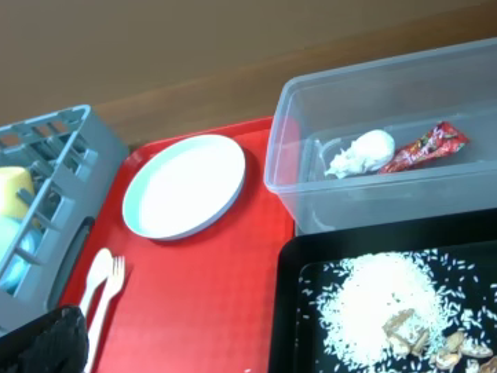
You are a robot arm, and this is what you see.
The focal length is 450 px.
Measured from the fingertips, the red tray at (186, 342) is seventeen inches away.
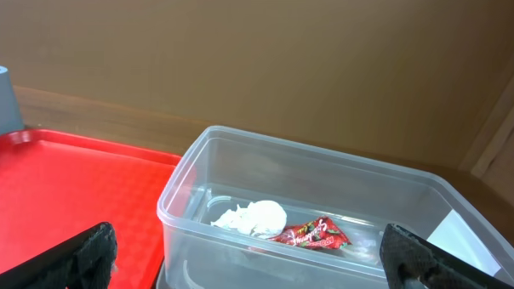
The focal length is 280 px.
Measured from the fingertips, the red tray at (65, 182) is fourteen inches away.
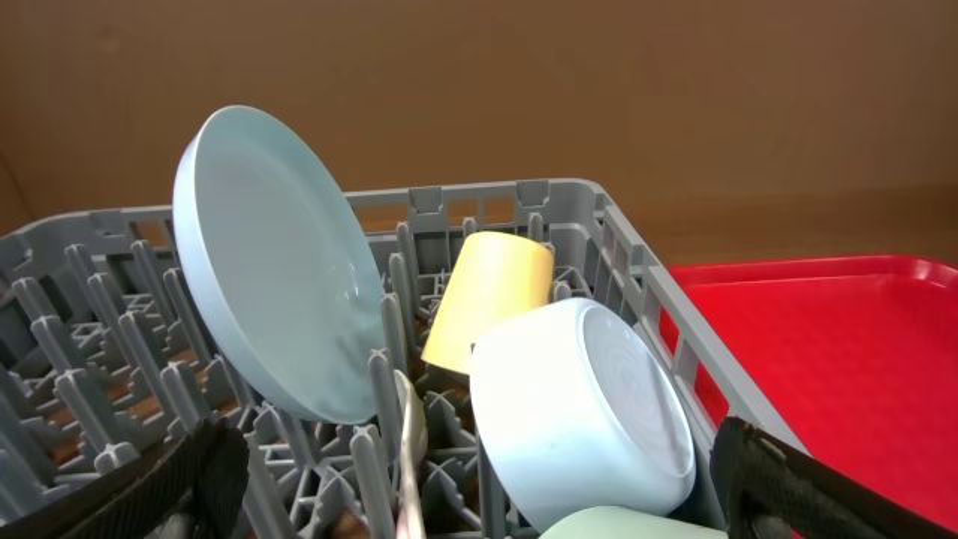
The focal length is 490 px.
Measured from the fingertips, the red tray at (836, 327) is sixteen inches away.
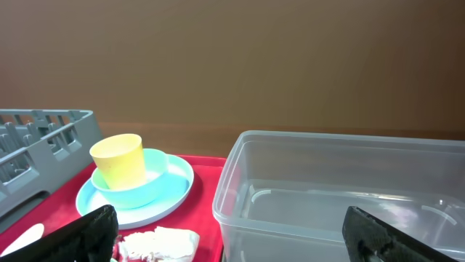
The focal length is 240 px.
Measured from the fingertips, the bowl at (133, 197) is twelve inches away.
